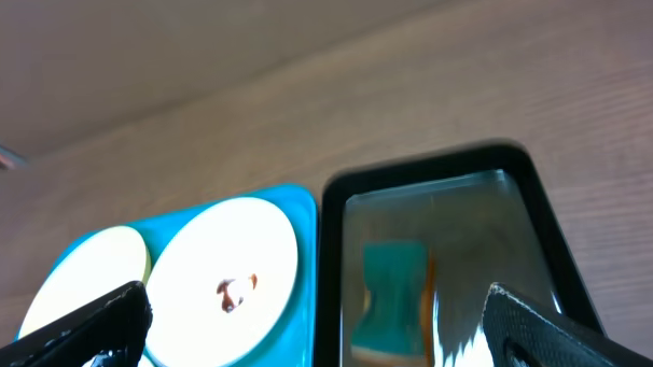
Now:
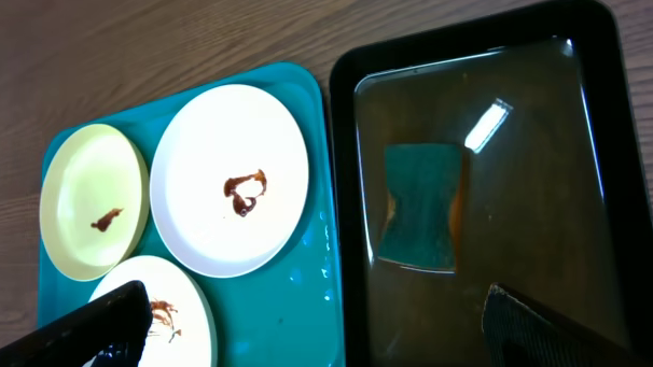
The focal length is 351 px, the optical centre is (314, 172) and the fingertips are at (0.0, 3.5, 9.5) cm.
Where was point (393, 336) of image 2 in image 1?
out of view
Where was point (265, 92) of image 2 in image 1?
[270, 203]
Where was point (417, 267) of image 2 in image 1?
[388, 355]
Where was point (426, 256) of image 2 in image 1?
[396, 342]
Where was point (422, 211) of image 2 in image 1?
[393, 299]
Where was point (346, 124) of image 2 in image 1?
[334, 229]
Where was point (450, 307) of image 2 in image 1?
out of view
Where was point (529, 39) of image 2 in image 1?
[478, 171]
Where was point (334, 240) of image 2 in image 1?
[311, 330]
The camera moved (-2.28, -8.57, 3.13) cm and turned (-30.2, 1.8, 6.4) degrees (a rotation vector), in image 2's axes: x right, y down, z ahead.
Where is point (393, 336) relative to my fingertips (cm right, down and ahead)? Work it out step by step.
In image 1: out of view, so can't triangulate
Depth ≈ 27.5 cm
Right of the camera = (x − centre x) × depth ÷ focal length = (393 − 314) × 27.5 ÷ 351 = 6.2 cm
Down from the camera = (y − centre y) × depth ÷ focal length = (336 − 172) × 27.5 ÷ 351 = 12.8 cm
Offset = (right, down, depth) − fingertips = (6.2, 12.8, 27.5) − (0.0, 3.5, 9.5) = (6.2, 9.3, 18.0) cm
Between the fingers? no
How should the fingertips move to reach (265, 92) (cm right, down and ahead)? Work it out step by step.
In image 1: (270, 203)
Lens distortion: small
Corrected for the turn = (270, 203) rotated by (30.2, -1.8, -6.4) degrees = (247, 14)
Shift in y = 14 − 92 = -78 px
Pixels from centre = 14 − 172 = -158 px
Depth = (focal length × move down − pixels from centre × move ahead) ÷ shift = (351 × (-8.57) − (-158) × 3.13) ÷ (-78) = (-3008.07 − (-494.54)) ÷ (-78) = -2513.53 ÷ (-78) = 32.2 cm
Right of the camera = (x − centre x) × depth ÷ focal length = (265 − 314) × 32.2 ÷ 351 = -4.5 cm
Down from the camera = (y − centre y) × depth ÷ focal length = (92 − 172) × 32.2 ÷ 351 = -7.3 cm
Offset = (right, down, depth) − fingertips = (-4.5, -7.3, 32.2) − (0.0, 3.5, 9.5) = (-4.5, -10.8, 22.7) cm
Between the fingers? no
